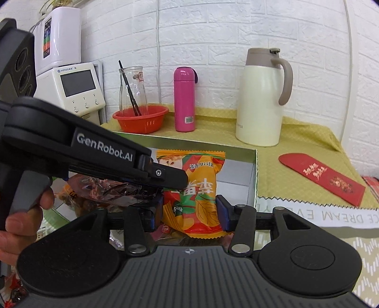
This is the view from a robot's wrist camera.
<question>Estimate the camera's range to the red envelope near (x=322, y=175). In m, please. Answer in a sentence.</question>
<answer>Along the camera's viewing axis, the red envelope near (x=322, y=175) is 0.298 meters out.</answer>
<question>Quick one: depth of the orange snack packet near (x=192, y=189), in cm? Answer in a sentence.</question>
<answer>From the lens, the orange snack packet near (x=192, y=189) is about 14.3 centimeters away.</answer>
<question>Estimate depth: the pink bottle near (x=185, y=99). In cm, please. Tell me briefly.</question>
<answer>The pink bottle near (x=185, y=99) sits 51.3 centimeters from the camera.</answer>
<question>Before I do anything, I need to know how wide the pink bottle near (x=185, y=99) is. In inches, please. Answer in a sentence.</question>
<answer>A grasp on the pink bottle near (x=185, y=99) requires a jaw opening of about 2.5 inches.</answer>
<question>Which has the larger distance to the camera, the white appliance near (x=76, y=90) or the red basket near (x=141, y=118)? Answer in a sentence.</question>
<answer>Between the white appliance near (x=76, y=90) and the red basket near (x=141, y=118), the object deeper in the scene is the white appliance.</answer>
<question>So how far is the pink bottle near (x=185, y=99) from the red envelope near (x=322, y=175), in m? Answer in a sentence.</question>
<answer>The red envelope near (x=322, y=175) lies at a distance from the pink bottle near (x=185, y=99) of about 0.423 meters.</answer>
